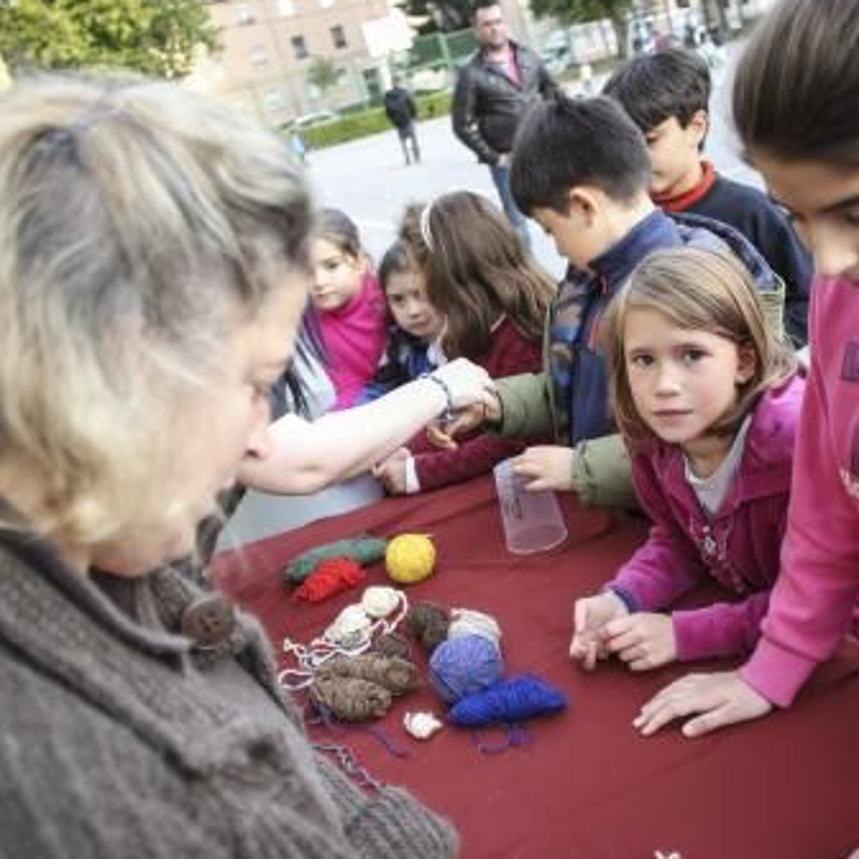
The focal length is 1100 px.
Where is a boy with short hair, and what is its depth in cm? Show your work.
Location: (599, 256)
Edge pixels: (568, 487), (609, 103)
Apparent span = √((609 − 568)² + (487 − 103)²) = 386 px
Real span ≈ 50.7 cm
Distance = focal length × real span ÷ apparent span = 1100 × 50.7 ÷ 386 = 144.5 cm
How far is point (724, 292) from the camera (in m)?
1.14
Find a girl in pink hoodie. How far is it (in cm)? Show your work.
Location: (699, 464)
Edge pixels: (688, 658), (704, 254)
Apparent span = √((704 − 688)² + (658 − 254)²) = 404 px
Real span ≈ 42.0 cm
Distance = focal length × real span ÷ apparent span = 1100 × 42.0 ÷ 404 = 114.4 cm
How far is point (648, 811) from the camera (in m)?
0.90
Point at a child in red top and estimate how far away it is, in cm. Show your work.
Location: (474, 328)
Edge pixels: (446, 484), (494, 205)
Apparent span = √((494 − 446)² + (484 − 205)²) = 283 px
Real span ≈ 45.4 cm
Distance = focal length × real span ÷ apparent span = 1100 × 45.4 ÷ 283 = 176.5 cm
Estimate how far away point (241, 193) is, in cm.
62.5
